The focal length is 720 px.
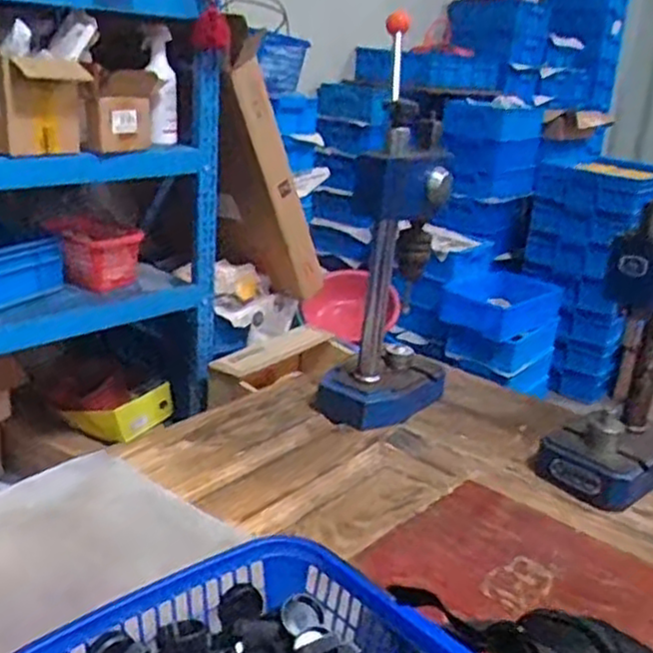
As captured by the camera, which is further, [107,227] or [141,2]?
[107,227]

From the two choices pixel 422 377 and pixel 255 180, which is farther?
pixel 255 180

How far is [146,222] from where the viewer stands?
5.653ft

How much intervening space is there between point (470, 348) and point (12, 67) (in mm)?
1450

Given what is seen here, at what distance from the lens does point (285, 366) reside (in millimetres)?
1827

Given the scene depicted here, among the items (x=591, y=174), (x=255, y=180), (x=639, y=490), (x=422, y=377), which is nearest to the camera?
(x=639, y=490)

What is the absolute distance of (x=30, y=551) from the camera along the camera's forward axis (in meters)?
0.69

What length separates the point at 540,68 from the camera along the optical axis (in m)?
2.66

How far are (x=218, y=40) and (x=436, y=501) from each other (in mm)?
946

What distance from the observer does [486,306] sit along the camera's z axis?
2122mm

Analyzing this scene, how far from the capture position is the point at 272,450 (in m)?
0.93

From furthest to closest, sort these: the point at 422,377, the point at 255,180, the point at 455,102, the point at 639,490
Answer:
the point at 455,102 → the point at 255,180 → the point at 422,377 → the point at 639,490

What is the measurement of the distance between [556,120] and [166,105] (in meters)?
1.41

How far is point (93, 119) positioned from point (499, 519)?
3.142 ft

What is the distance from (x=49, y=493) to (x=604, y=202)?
2.12m

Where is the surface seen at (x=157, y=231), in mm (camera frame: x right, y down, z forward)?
(-404, -228, 1733)

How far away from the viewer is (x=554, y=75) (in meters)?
2.67

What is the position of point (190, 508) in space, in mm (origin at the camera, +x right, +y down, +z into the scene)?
(-144, 193, 769)

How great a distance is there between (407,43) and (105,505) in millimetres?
2249

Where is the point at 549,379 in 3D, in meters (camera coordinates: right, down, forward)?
(0.708, 0.170, 2.290)

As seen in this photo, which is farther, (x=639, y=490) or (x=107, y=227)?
(x=107, y=227)

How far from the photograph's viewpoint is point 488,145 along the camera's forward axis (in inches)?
90.20

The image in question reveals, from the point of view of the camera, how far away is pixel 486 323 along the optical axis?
6.991ft
